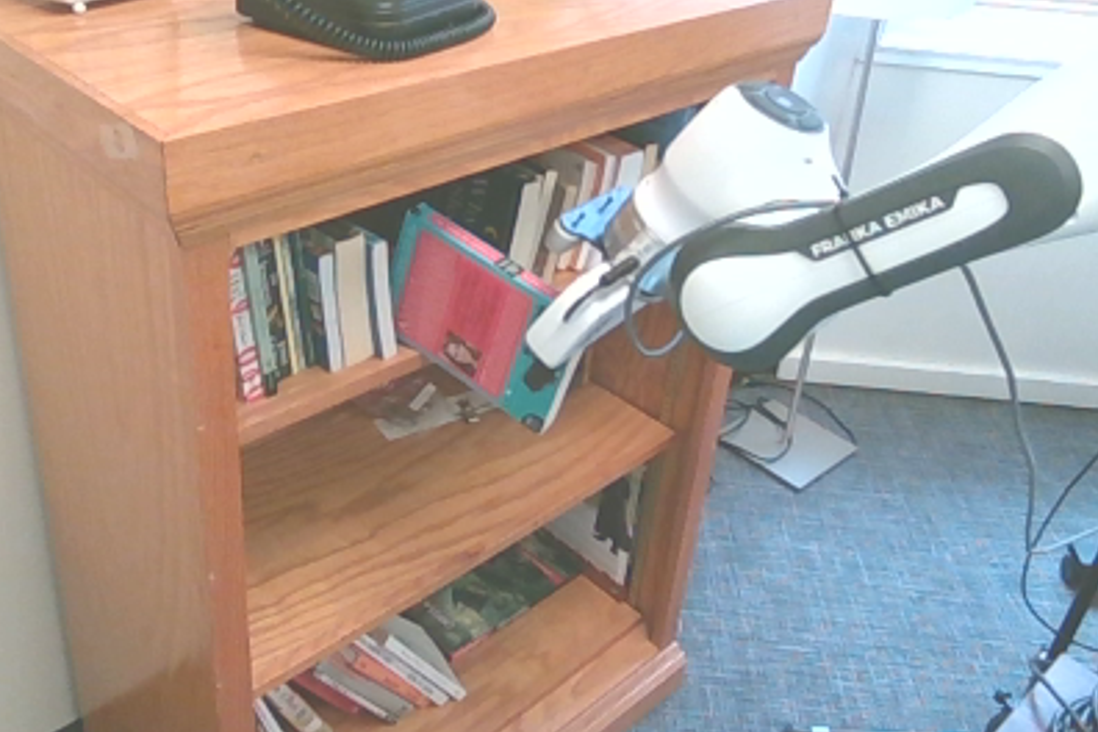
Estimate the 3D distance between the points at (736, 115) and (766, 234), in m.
0.11
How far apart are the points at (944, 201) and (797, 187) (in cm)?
15.0
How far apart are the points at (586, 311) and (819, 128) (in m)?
0.21
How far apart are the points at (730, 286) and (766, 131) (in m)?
0.13
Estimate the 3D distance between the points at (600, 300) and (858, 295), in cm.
21.0
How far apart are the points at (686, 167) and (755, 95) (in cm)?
6.9
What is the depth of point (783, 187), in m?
0.79
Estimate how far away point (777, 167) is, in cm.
78.1
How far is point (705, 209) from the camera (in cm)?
81.1
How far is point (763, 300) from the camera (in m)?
0.71
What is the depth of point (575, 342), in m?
0.85
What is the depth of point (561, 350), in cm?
86.0
